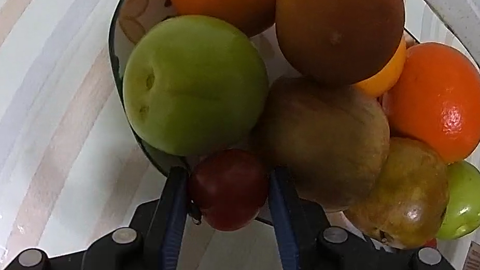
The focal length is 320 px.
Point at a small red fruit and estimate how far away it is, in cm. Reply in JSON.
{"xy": [228, 189], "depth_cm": 11.1}
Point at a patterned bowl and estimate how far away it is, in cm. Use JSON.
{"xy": [126, 10], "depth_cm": 13.2}
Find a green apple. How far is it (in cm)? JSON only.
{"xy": [195, 82], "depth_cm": 10.0}
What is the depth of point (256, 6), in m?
0.129
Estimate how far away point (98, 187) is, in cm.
14.1
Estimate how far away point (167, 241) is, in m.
0.077
